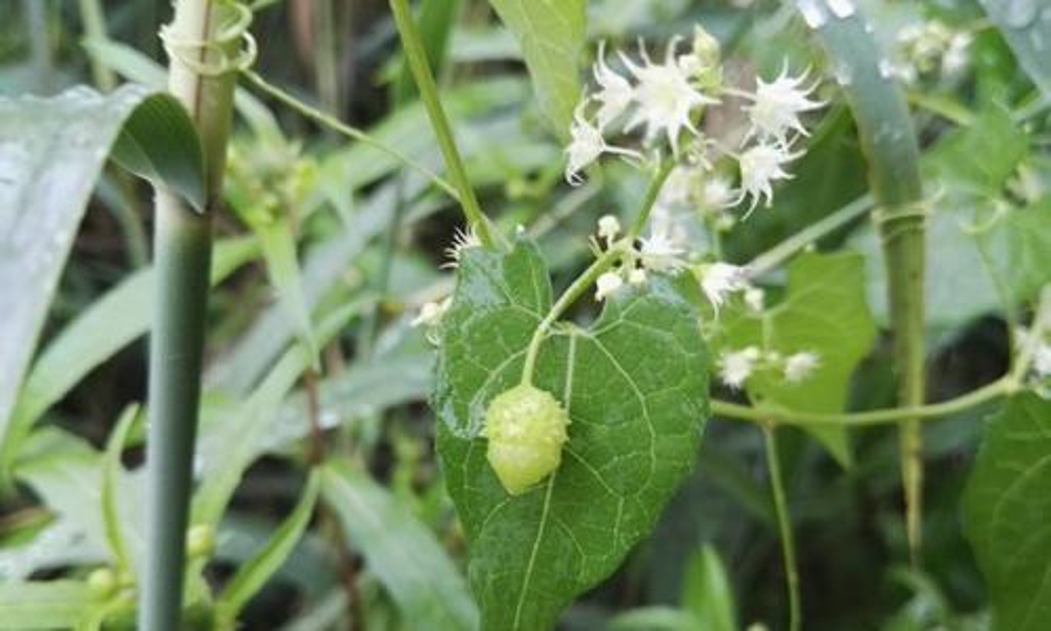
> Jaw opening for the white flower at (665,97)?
0.015 metres
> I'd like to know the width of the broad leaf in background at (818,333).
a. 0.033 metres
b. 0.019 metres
a.
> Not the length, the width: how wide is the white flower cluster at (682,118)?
0.033 metres
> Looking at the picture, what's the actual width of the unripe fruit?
0.011 metres
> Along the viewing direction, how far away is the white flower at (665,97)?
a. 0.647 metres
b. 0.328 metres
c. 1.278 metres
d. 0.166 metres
b.
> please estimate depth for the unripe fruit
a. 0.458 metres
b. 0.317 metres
b.
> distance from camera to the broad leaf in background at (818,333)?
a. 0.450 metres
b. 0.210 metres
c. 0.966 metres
a.
